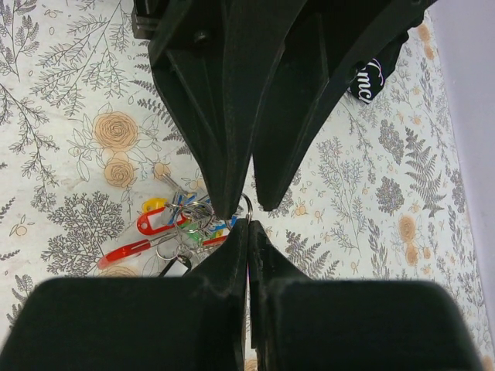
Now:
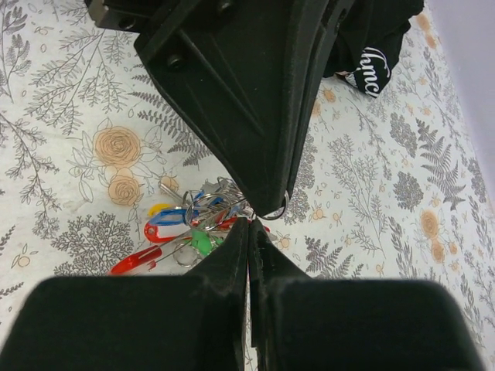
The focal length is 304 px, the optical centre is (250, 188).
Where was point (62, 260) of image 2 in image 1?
[56, 233]
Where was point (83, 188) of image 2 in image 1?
[81, 167]
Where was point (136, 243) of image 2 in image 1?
[127, 222]
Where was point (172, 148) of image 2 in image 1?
[167, 137]
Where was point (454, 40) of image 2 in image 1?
[451, 53]
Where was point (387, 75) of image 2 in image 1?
[381, 83]
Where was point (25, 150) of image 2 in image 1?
[28, 127]
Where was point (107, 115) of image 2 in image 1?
[108, 100]
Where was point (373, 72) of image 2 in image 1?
[367, 79]
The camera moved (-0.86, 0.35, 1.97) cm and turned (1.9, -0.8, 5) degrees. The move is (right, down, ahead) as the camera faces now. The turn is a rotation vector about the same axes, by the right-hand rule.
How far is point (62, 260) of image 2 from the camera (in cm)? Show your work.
Same point in image 1: (56, 233)
Lens distortion: small
Corrected for the turn = (56, 233) rotated by (-1.9, 0.8, -5) degrees = (66, 259)
Disparity in x = 66 - 62 = 4 px, too small to triangulate
Depth by eye ~ 23.6 cm
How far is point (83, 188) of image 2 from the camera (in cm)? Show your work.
Same point in image 1: (81, 167)
Lens distortion: small
Corrected for the turn = (81, 167) rotated by (-1.9, 0.8, -5) degrees = (86, 192)
Disparity in y = 192 - 188 = 4 px, too small to triangulate
Depth by eye ~ 25.3 cm
